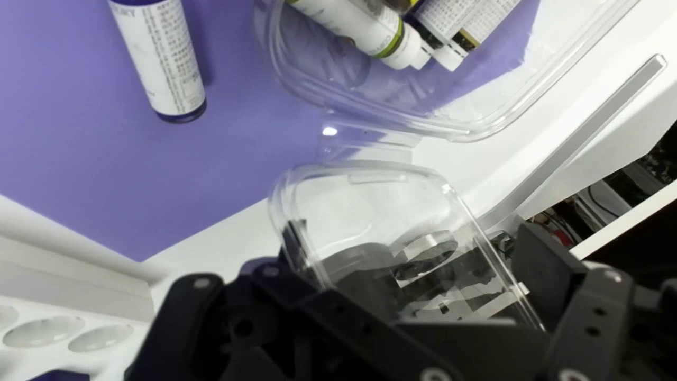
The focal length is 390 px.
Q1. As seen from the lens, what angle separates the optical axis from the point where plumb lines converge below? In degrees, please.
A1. 59°

